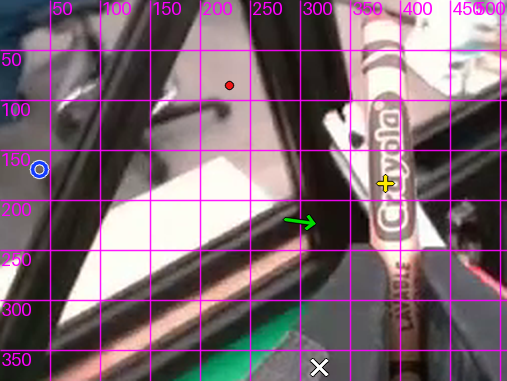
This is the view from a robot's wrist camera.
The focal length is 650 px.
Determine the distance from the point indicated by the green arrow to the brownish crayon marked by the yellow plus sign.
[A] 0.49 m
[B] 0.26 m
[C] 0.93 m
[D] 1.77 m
B
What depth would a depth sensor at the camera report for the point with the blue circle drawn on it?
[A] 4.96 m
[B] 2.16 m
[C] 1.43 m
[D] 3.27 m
B
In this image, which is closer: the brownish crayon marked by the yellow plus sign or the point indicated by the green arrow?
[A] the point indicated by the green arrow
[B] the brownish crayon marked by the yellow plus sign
B
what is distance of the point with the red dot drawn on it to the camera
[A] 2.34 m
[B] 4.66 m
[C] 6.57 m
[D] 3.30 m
A
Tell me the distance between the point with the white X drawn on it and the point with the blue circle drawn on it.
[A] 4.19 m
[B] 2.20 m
B
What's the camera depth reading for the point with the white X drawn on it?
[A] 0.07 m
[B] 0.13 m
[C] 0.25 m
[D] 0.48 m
A
